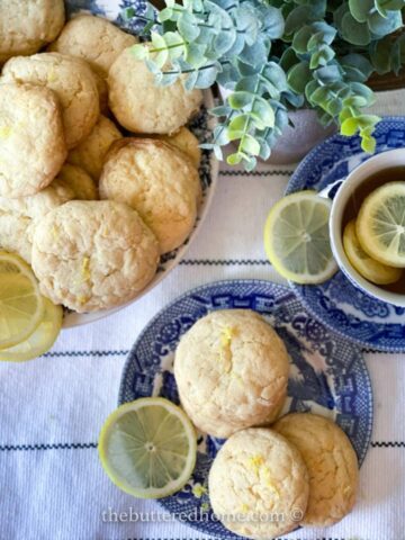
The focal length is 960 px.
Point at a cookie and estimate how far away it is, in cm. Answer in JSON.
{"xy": [231, 371], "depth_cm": 52.9}
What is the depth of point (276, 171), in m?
0.58
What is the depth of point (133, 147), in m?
0.52
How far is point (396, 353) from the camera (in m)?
0.56
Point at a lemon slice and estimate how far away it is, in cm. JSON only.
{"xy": [149, 448], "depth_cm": 54.9}
